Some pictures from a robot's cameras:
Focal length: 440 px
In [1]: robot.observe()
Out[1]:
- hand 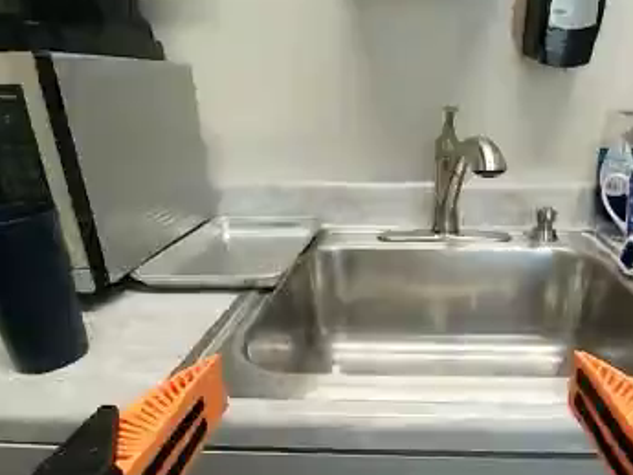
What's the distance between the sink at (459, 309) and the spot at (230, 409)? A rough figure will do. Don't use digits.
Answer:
Fifty-two centimetres
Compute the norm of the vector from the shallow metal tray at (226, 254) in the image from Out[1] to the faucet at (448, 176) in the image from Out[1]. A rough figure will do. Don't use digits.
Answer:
Forty-two centimetres
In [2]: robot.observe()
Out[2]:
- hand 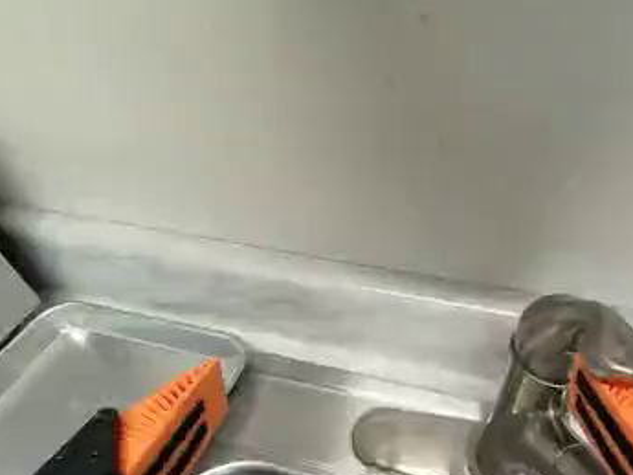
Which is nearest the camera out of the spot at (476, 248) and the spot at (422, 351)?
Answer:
The spot at (476, 248)
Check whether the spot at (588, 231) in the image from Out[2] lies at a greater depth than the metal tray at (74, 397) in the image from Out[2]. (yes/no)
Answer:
No
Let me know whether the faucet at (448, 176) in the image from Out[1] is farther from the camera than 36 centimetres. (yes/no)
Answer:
Yes
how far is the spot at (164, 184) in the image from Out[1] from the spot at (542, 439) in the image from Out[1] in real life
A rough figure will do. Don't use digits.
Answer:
Sixty-eight centimetres
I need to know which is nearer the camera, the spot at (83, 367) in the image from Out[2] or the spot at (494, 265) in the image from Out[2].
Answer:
The spot at (494, 265) in the image from Out[2]
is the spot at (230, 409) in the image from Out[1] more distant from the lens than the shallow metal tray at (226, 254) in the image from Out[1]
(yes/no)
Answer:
No
